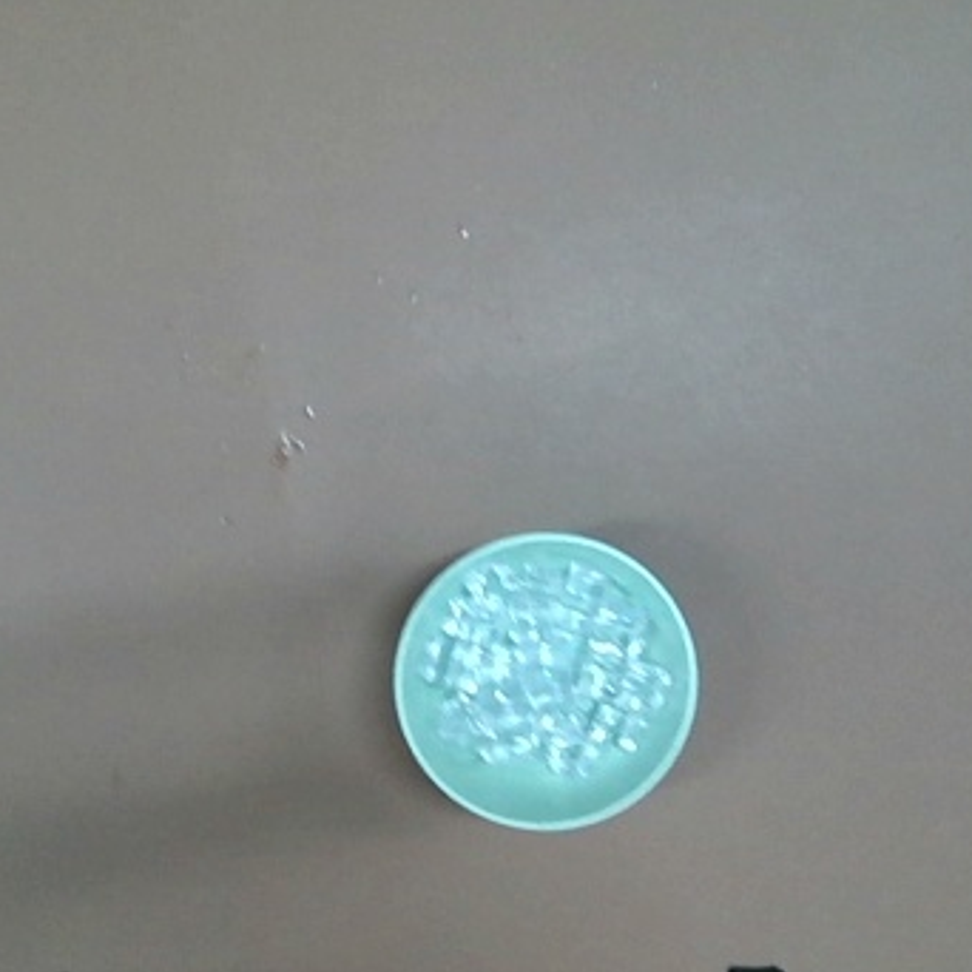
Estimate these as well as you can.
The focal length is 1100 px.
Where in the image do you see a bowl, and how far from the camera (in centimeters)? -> x=544, y=683, 51.4 cm
